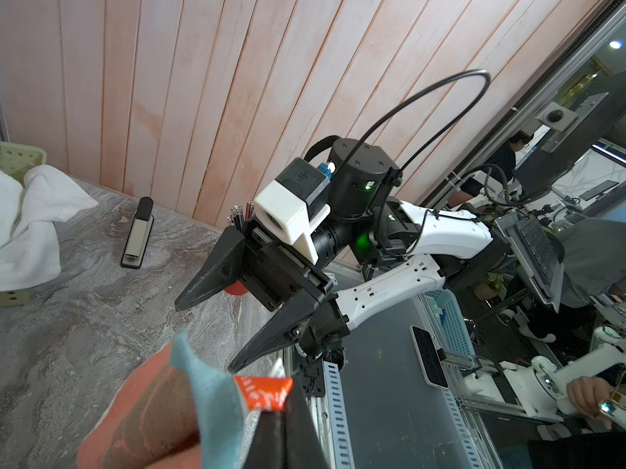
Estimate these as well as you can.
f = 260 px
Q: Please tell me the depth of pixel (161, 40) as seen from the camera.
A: ~489 mm
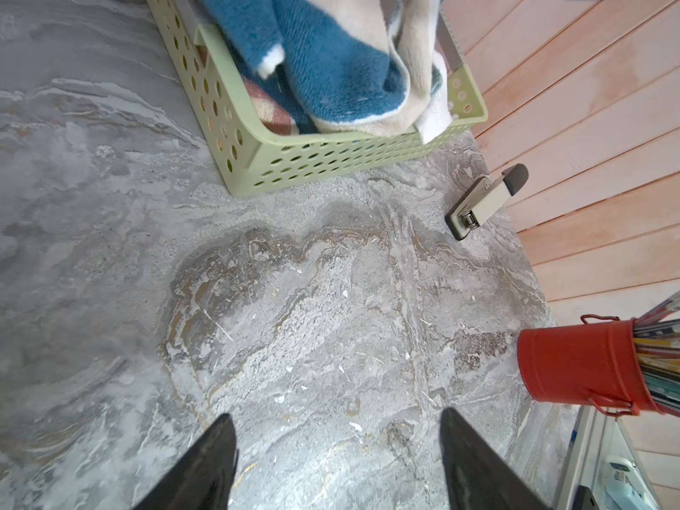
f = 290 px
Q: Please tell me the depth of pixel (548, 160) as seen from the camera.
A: ~486 mm
